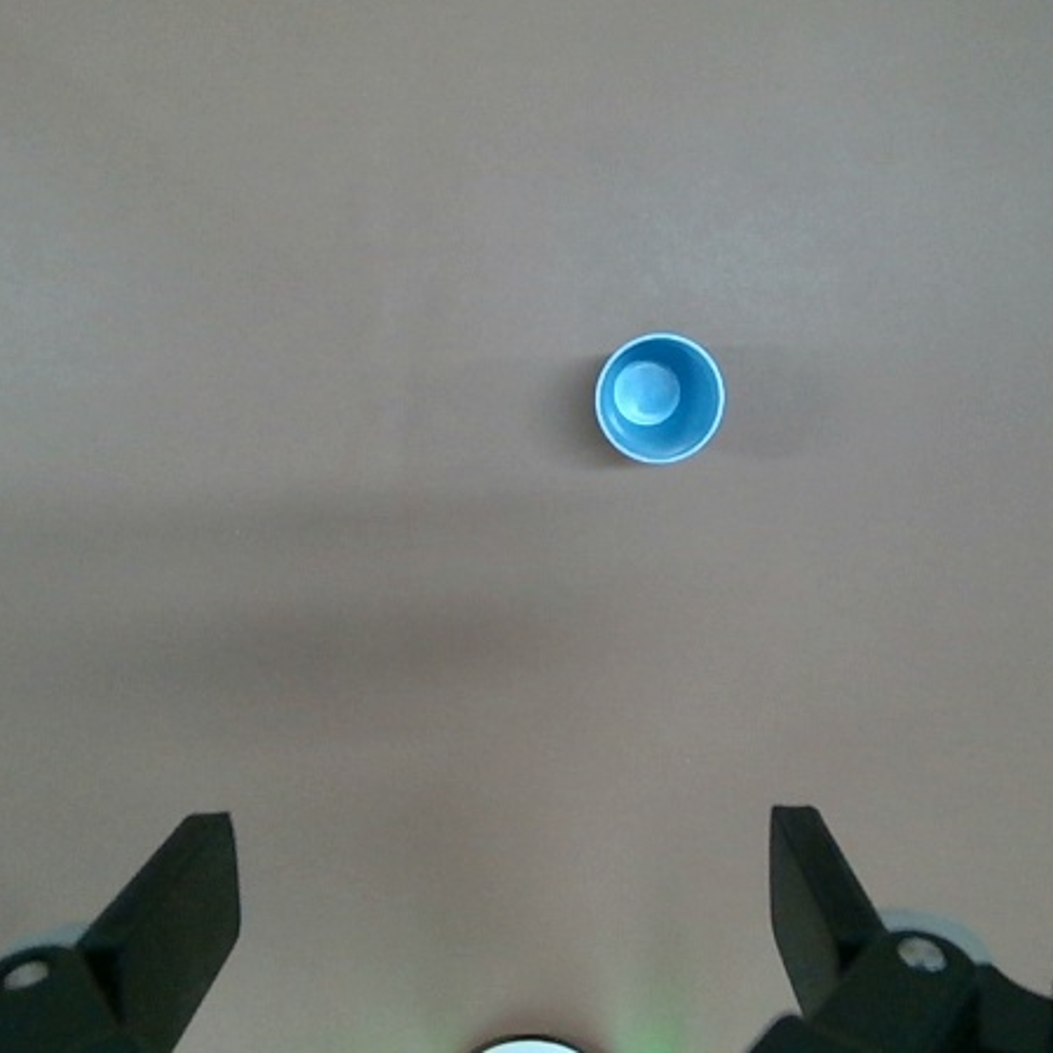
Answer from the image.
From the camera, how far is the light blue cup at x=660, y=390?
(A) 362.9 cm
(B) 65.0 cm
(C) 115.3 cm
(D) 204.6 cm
(B)
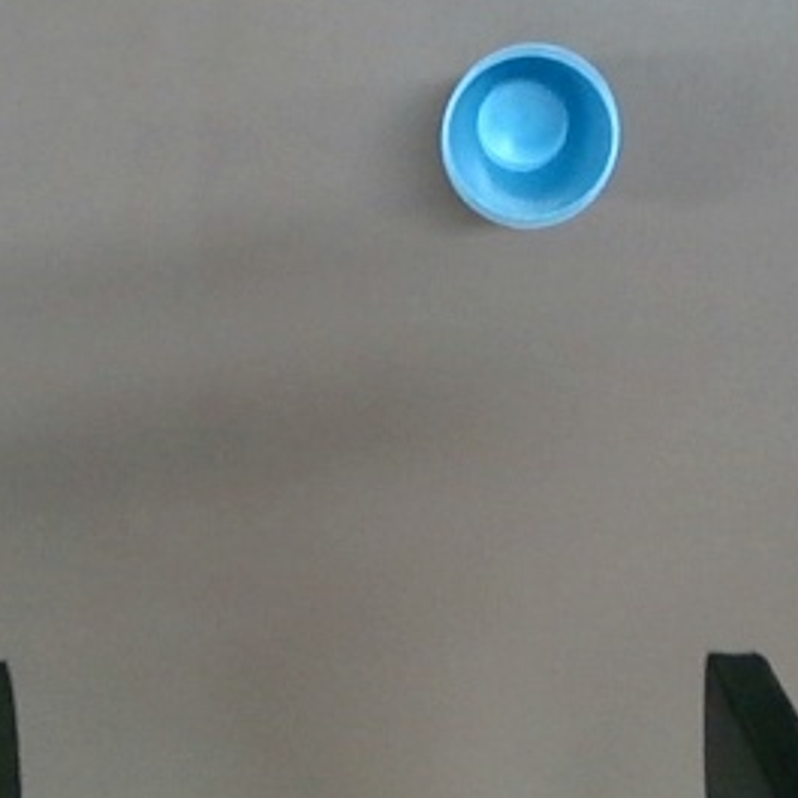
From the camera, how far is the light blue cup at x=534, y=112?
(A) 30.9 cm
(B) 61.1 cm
(B)
